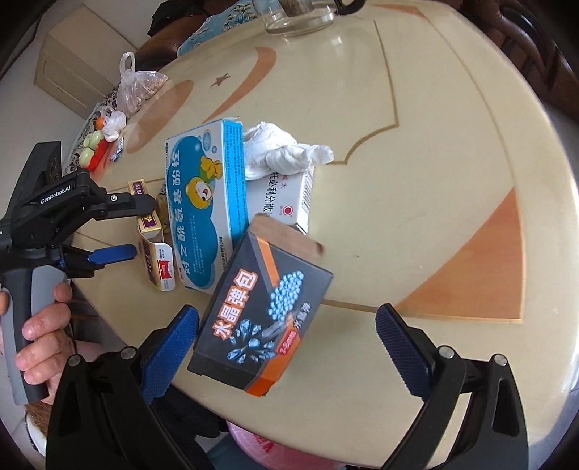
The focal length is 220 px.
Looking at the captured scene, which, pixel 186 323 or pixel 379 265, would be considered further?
pixel 379 265

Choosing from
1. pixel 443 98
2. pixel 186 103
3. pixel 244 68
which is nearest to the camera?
pixel 443 98

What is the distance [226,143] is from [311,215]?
7.4 cm

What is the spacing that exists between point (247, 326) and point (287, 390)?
0.213 feet

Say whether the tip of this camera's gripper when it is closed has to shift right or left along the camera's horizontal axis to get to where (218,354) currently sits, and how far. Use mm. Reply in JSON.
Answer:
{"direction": "left", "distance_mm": 36}

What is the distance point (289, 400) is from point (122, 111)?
73.4 centimetres

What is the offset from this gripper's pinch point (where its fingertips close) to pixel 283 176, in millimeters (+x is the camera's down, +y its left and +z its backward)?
(-80, 3, -11)

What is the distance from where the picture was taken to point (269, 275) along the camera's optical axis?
104 millimetres

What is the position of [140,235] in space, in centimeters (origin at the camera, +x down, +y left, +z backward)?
(-0.6, 11.2, -14.4)

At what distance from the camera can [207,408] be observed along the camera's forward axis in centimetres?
14.4

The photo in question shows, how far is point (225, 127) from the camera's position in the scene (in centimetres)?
10.5

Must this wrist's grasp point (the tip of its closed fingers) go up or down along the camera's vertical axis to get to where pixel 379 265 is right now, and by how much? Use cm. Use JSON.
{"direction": "up", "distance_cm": 2.4}

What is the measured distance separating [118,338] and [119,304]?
0.159ft

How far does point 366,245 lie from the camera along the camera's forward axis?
131mm

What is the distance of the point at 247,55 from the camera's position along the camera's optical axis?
27.0cm

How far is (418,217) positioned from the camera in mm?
122

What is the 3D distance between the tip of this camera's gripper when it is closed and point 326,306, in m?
0.02

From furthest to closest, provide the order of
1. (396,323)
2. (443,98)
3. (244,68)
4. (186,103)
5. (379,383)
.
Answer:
1. (186,103)
2. (244,68)
3. (443,98)
4. (379,383)
5. (396,323)

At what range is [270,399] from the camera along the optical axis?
0.13m

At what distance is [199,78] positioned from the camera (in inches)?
12.23

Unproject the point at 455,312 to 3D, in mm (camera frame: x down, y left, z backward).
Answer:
(40, -100, -99)

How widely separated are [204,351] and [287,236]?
0.07 meters

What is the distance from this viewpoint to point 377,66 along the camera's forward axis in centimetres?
16.5

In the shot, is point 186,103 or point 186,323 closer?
point 186,323

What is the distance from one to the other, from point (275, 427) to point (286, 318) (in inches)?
3.75

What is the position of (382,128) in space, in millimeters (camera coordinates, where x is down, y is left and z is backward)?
(-92, -76, -146)

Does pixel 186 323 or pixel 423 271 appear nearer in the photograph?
pixel 186 323
